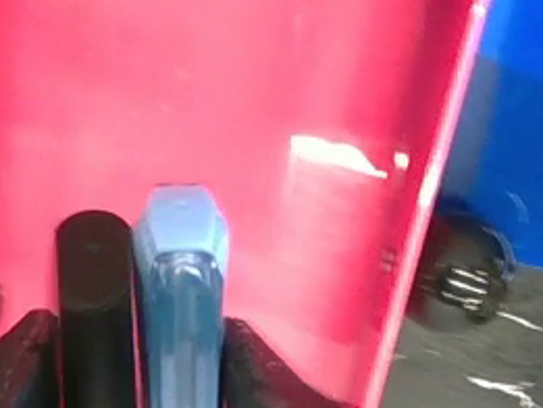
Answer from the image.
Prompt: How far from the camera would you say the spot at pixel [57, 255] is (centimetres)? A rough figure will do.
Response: about 12 centimetres

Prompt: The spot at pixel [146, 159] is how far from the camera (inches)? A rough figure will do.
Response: about 9 inches

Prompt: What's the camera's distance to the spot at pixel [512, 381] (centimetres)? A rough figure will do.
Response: about 25 centimetres

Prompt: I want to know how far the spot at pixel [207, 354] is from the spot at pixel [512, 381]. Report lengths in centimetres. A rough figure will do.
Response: about 15 centimetres

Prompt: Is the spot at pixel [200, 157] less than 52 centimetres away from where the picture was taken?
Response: yes

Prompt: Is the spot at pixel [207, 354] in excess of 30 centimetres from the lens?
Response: no

